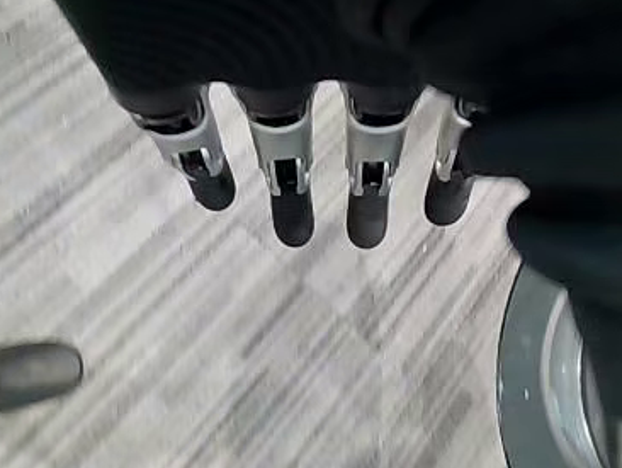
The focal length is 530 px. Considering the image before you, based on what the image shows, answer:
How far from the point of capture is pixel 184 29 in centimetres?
8.4

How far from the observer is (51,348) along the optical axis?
1.678ft

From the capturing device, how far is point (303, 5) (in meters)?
0.074

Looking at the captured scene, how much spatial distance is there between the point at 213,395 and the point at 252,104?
1.592 ft

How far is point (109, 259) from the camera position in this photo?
560 mm

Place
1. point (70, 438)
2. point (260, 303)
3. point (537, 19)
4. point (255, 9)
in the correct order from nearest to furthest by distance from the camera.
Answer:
1. point (537, 19)
2. point (255, 9)
3. point (70, 438)
4. point (260, 303)

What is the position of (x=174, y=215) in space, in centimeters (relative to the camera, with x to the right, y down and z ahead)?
(-14.7, -1.8, 59.6)

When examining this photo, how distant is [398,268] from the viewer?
0.680 metres

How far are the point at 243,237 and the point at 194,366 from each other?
156 millimetres

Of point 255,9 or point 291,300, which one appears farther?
point 291,300

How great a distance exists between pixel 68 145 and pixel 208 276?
19.0 cm

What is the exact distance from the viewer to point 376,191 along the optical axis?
17.1 centimetres

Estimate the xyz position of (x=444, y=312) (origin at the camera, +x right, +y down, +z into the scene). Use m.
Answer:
(0.178, 0.103, 0.688)

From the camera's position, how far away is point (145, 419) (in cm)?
53.1

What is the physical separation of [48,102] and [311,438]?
1.473ft

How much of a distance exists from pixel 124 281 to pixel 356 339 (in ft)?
0.882

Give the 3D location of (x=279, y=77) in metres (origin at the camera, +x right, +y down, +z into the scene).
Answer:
(-0.005, -0.026, 0.094)

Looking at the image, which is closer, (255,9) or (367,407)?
(255,9)

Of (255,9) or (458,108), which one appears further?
(458,108)

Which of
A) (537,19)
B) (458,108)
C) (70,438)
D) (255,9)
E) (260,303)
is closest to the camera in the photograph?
(537,19)

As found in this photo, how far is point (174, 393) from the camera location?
1.793ft

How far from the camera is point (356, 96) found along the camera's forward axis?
0.405 ft
